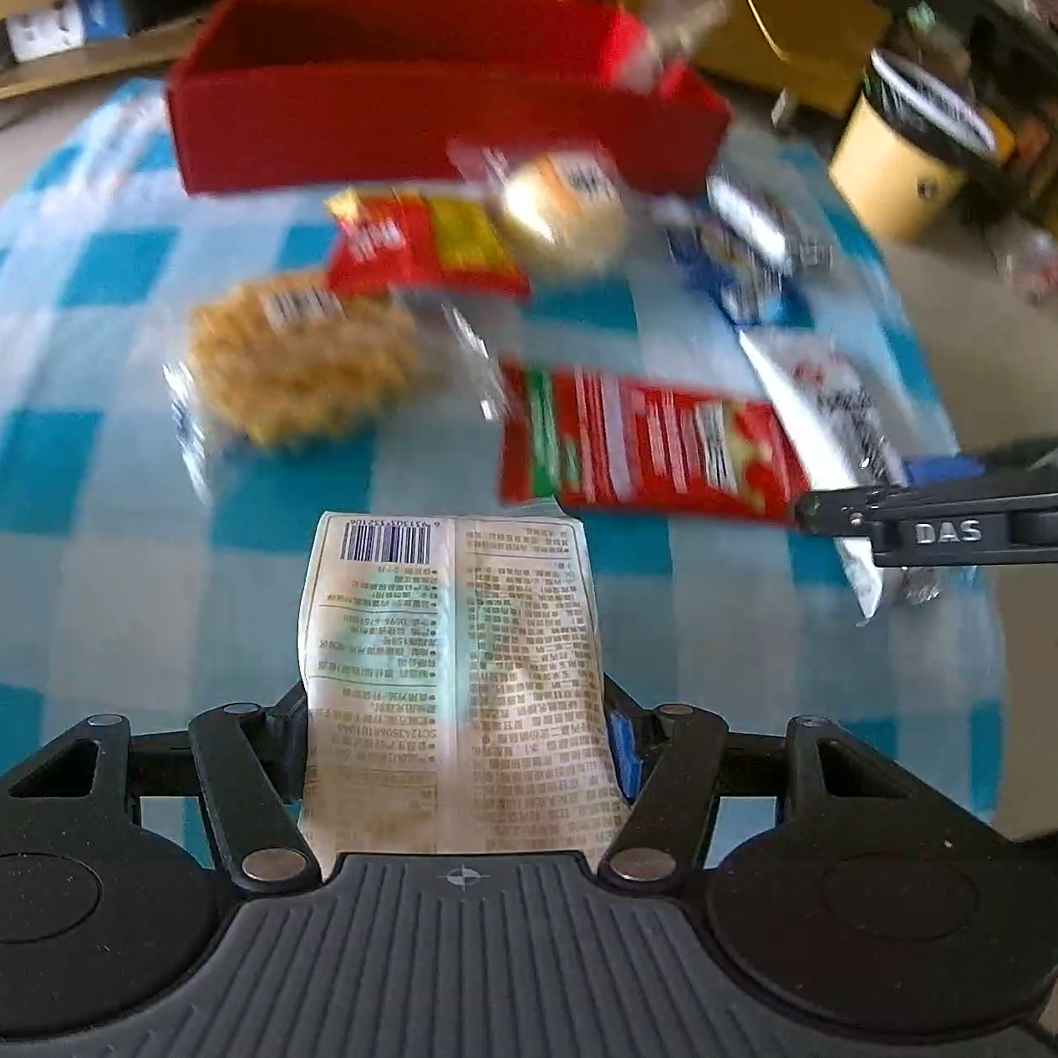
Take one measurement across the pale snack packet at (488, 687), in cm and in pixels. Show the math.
True span ≈ 6.1 cm
Edge pixels: (305, 691), (602, 685)
Apparent span = √((602 − 305)² + (691 − 685)²) = 297 px
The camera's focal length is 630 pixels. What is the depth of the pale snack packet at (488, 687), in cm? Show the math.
Distance = focal length × true span / apparent span = 630 × 6.1 / 297 = 12.9 cm
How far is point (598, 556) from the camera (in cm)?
21.5
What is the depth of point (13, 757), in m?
0.16
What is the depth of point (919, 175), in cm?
64.5
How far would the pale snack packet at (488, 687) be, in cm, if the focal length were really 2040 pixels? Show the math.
Distance = focal length × true span / apparent span = 2040 × 6.1 / 297 = 41.9 cm
